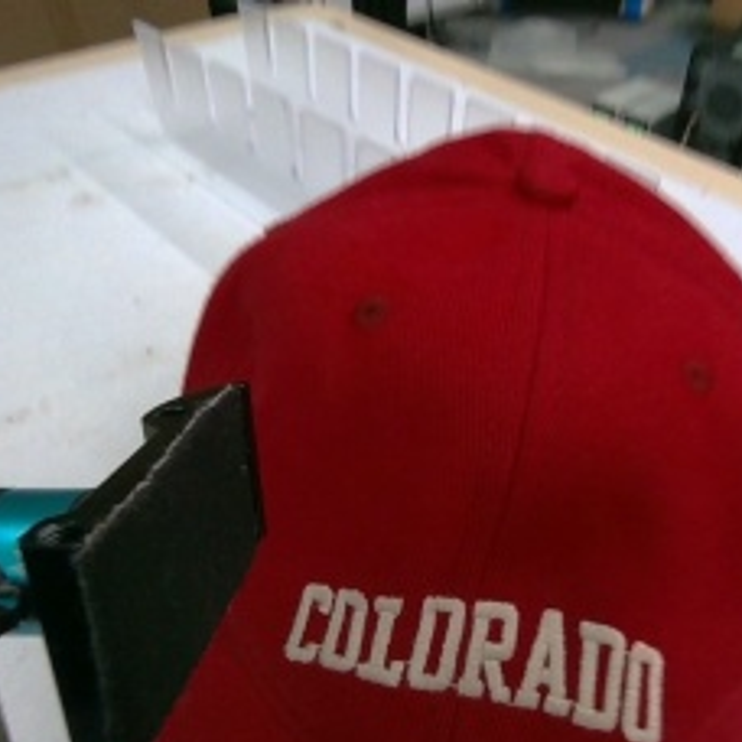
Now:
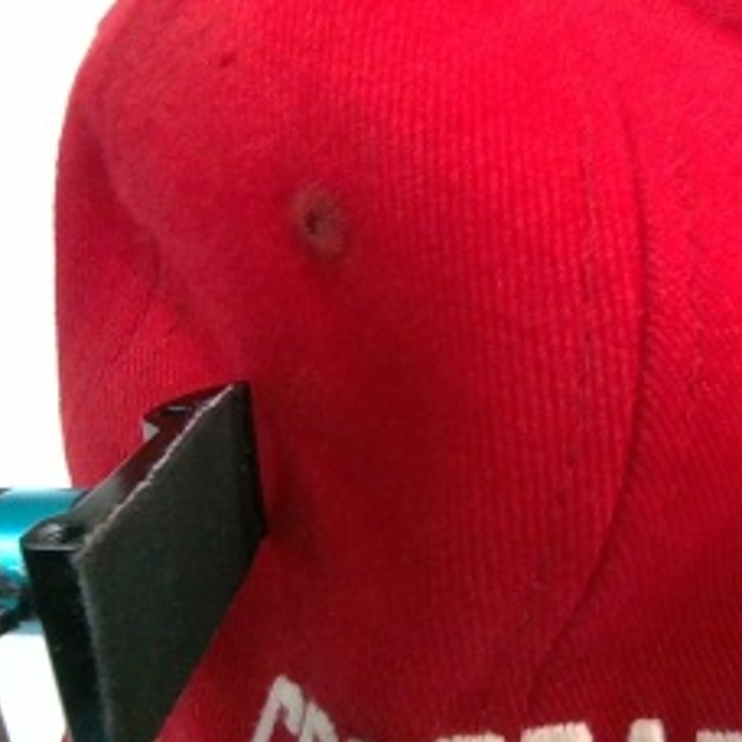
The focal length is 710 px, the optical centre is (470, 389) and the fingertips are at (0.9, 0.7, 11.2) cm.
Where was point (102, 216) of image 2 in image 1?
[229, 320]
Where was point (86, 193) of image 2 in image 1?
[223, 307]
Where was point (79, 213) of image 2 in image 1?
[216, 318]
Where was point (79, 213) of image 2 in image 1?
[216, 318]
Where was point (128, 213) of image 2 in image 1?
[246, 315]
